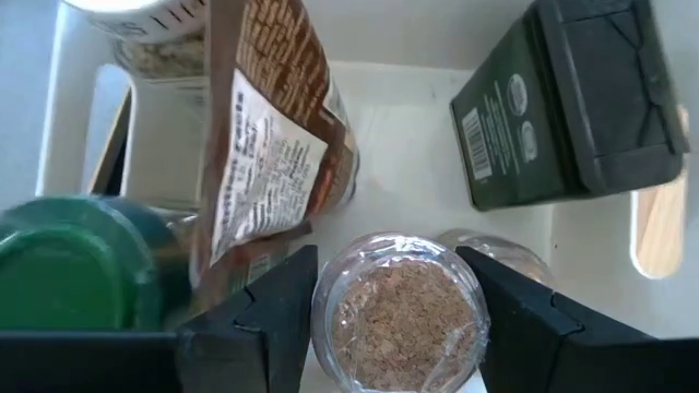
**Of the surface at [271, 338] and the surface at [564, 44], which has the smaller depth?
(a) the surface at [564, 44] (b) the surface at [271, 338]**
(b)

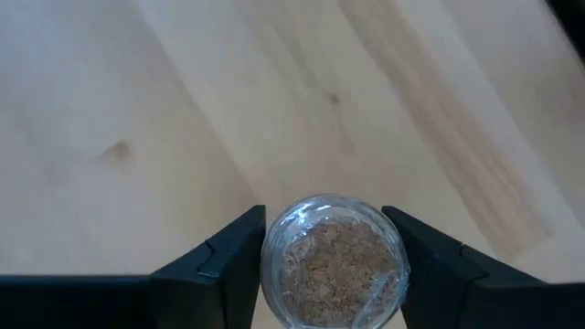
**Of the surface at [357, 294] and the surface at [546, 81], which has the smaller depth?
(a) the surface at [357, 294] (b) the surface at [546, 81]**
(a)

